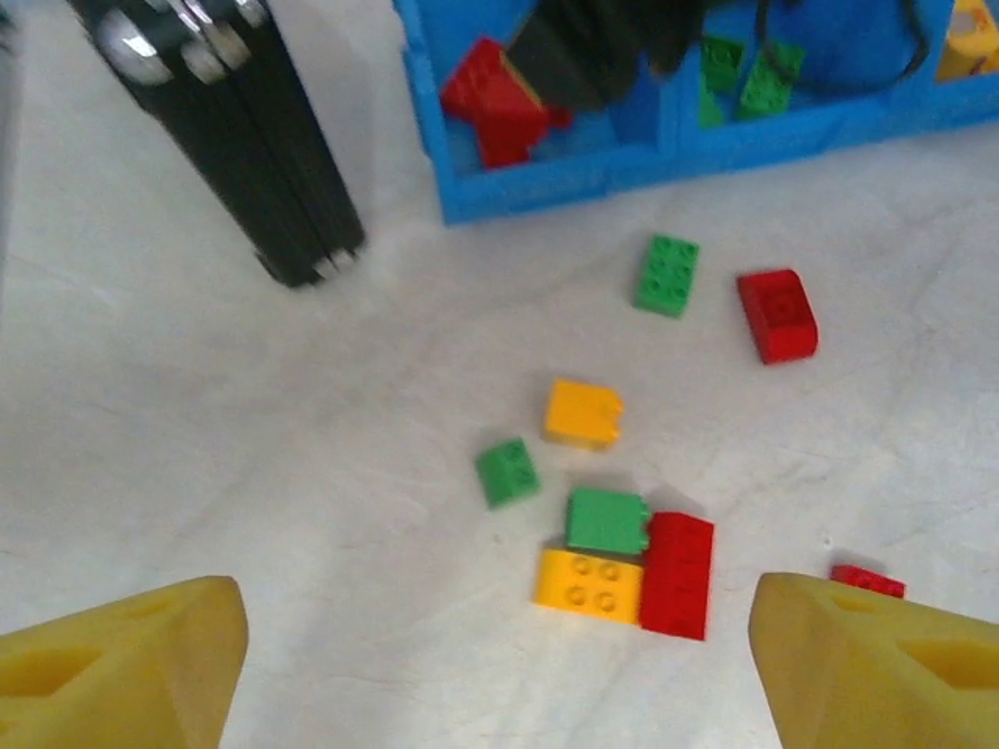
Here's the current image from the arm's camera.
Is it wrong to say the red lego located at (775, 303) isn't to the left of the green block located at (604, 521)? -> No.
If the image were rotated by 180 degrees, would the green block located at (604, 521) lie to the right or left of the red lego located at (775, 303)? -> Right.
